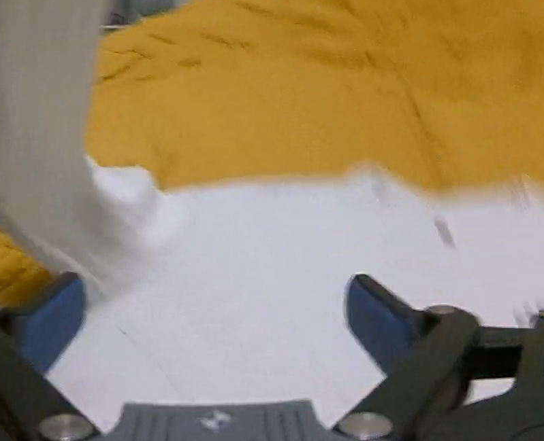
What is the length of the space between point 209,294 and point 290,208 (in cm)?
14.2

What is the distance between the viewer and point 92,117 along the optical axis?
0.67 meters

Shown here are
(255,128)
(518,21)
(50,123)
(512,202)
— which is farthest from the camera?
(518,21)

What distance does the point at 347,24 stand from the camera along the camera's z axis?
1.22 m

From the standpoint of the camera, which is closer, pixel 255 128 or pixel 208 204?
pixel 208 204

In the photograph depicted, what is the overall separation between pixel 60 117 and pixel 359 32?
103.0cm

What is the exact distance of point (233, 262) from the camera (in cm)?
36.8

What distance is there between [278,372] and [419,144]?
41.0cm

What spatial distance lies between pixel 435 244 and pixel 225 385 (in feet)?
0.74

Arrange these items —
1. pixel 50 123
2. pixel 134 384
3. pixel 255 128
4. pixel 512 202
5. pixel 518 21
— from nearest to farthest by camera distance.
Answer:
1. pixel 134 384
2. pixel 50 123
3. pixel 512 202
4. pixel 255 128
5. pixel 518 21

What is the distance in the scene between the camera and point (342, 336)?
0.29 m

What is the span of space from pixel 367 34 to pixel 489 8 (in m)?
0.37

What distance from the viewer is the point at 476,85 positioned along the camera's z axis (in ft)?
2.64

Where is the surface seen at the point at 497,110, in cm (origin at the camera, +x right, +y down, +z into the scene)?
(33.8, -15.4, 69.2)

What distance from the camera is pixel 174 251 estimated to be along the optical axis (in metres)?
0.38

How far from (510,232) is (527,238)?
18 mm

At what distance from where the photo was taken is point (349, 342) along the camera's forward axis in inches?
11.39

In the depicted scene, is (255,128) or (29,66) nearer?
(29,66)

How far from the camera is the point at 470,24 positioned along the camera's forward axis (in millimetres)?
1155

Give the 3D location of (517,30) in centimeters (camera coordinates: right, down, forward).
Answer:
(62.7, -45.1, 110.6)

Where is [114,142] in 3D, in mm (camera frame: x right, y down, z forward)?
(-192, -94, 594)

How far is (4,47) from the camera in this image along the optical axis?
25.2cm
